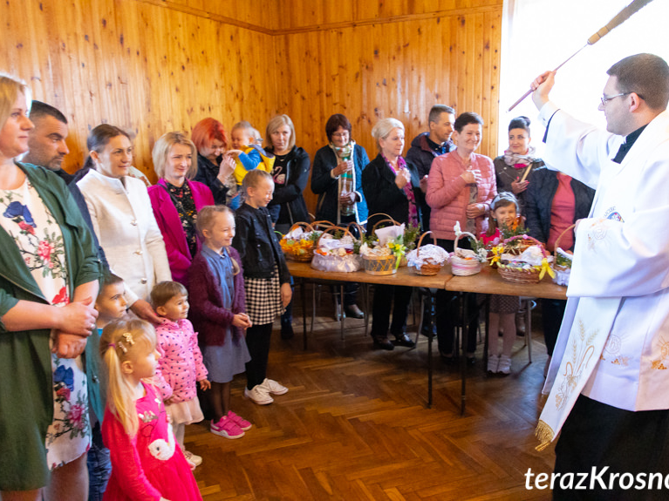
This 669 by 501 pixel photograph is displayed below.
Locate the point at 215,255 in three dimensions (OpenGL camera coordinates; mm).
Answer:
(-615, -27, -2836)

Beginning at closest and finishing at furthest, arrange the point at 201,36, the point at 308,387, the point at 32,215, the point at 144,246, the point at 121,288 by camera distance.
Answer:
the point at 32,215
the point at 121,288
the point at 144,246
the point at 308,387
the point at 201,36

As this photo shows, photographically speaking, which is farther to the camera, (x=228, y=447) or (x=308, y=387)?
(x=308, y=387)

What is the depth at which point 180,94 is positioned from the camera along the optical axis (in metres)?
5.14

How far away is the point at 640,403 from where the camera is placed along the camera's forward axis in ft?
5.89

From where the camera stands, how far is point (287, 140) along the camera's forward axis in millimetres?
4415

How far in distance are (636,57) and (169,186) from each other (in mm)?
2314

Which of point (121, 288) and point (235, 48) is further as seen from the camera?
point (235, 48)

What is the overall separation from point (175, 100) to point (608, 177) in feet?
13.6

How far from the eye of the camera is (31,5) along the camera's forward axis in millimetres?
3955

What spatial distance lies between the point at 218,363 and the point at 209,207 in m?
0.82

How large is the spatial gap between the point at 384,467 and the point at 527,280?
3.94 feet

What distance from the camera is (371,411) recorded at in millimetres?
3192

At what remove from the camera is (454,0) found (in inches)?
217

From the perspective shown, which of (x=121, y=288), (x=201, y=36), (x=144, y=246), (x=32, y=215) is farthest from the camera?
(x=201, y=36)

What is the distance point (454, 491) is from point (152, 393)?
1.40 m

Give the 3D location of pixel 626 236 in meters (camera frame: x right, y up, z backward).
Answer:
(0.94, 0.05, -1.74)

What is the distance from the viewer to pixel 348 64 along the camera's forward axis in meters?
6.04

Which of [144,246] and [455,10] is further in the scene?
[455,10]

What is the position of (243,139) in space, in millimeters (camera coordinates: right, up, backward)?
(-723, 884, -4356)

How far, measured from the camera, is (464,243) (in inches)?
153

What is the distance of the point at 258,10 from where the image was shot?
19.7ft

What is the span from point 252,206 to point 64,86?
2.14 m
